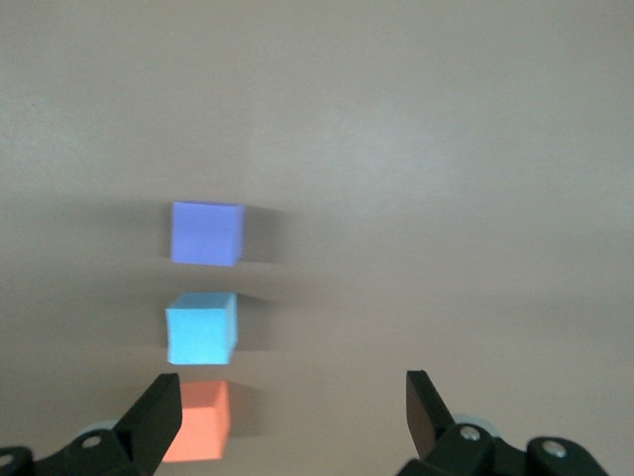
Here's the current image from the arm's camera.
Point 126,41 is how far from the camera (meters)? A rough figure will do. ~0.39 meters
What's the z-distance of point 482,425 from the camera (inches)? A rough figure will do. ~19 inches
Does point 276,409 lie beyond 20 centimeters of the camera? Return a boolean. True
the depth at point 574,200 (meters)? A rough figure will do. ~0.44 meters
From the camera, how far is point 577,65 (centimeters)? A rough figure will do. ~42 centimeters
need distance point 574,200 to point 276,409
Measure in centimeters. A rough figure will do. ~43 centimeters
